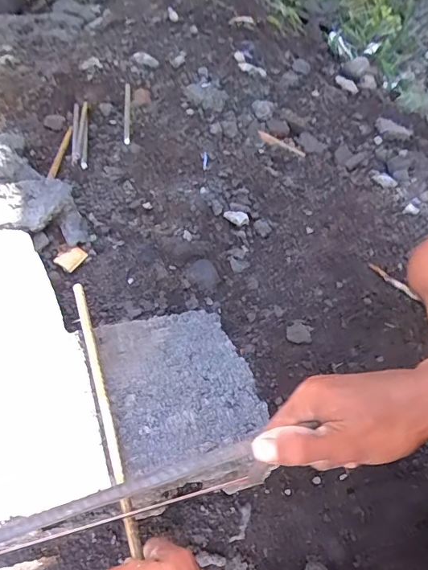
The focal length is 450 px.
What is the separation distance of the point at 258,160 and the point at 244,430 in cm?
70.1

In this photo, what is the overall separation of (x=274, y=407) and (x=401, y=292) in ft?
1.271

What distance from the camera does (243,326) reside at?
2.279 feet

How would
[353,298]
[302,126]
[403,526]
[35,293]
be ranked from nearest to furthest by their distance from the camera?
[403,526] → [35,293] → [353,298] → [302,126]

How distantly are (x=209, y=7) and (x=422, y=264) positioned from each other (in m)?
1.327

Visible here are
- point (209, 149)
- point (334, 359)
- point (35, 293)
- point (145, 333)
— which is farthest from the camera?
point (209, 149)

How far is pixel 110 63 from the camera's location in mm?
1135

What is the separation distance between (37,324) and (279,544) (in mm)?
411

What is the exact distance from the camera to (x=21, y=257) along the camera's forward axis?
0.645 m

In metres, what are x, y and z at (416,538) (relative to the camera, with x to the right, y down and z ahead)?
(0.247, 0.309, 0.511)

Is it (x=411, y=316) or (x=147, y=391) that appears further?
(x=411, y=316)

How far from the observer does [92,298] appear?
644 mm

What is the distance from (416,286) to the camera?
603mm

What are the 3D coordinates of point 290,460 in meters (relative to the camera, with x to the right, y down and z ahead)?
(0.049, 0.115, 0.279)

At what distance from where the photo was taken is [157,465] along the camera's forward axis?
0.370 m

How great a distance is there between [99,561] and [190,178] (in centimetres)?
66.4

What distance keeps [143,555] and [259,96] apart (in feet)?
3.608

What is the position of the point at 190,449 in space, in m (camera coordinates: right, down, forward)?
(-0.021, 0.150, 0.387)

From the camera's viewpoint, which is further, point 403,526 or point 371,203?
point 371,203

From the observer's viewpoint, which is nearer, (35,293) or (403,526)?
(403,526)

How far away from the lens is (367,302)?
2.617 ft

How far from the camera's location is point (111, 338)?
0.451 metres

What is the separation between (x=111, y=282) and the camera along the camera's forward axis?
2.194 ft
